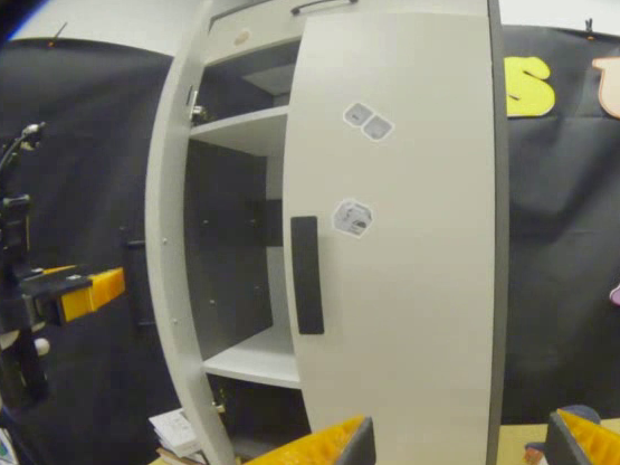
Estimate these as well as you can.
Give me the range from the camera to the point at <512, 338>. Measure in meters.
0.795 meters.
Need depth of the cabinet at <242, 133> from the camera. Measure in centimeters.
62.2 centimeters.
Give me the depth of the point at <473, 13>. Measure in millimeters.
380 millimeters.
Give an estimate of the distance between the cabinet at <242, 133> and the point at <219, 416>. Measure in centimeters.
57.7 centimeters.
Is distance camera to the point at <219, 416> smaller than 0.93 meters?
Yes.
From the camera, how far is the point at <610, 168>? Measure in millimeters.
680 millimeters.
